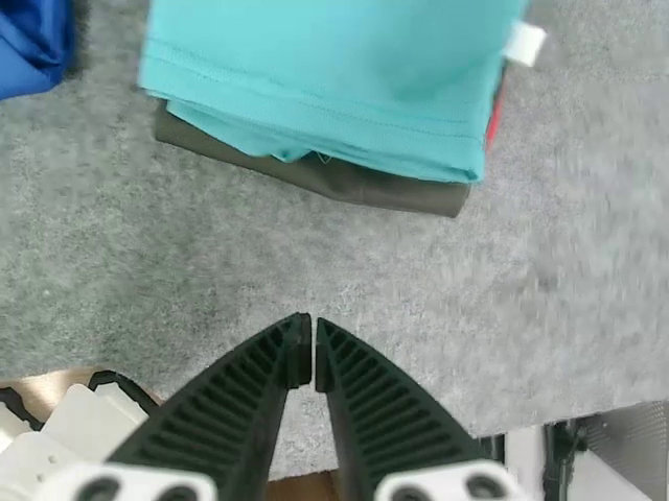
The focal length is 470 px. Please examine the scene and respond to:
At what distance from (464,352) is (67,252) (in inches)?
9.12

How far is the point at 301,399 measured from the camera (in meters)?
0.281

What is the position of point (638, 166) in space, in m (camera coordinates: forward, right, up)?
(0.291, 0.181, 0.052)

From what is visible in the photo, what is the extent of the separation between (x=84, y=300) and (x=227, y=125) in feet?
0.398

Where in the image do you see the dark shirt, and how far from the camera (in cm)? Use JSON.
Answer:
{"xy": [315, 177], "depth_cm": 22.7}

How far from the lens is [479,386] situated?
306mm

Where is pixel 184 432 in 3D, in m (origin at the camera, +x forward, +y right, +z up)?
(0.087, -0.030, -0.034)

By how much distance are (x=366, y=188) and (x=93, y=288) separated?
0.148 metres

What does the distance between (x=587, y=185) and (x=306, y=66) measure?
193mm

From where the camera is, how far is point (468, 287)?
288 millimetres

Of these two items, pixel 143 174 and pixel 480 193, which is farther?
pixel 480 193

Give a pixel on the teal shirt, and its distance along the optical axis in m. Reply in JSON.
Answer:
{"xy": [325, 63], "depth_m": 0.190}

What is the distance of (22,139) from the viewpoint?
22.0 centimetres

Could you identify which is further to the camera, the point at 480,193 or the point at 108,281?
the point at 480,193

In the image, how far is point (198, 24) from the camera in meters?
0.180

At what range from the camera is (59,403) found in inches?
10.00

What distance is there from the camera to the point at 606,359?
319 mm

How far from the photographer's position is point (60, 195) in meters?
0.229
